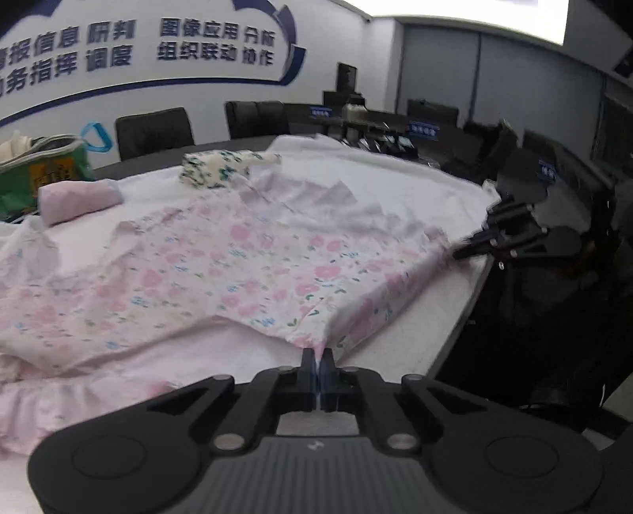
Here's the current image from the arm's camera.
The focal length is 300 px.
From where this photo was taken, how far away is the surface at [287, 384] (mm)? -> 103 millimeters
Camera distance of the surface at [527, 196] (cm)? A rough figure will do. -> 27 centimeters
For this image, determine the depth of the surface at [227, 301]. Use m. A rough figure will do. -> 0.22 meters
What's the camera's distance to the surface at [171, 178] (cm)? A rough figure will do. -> 54 centimeters
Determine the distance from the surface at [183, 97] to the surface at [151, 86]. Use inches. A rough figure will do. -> 14 inches
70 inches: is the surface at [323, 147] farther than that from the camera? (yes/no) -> no
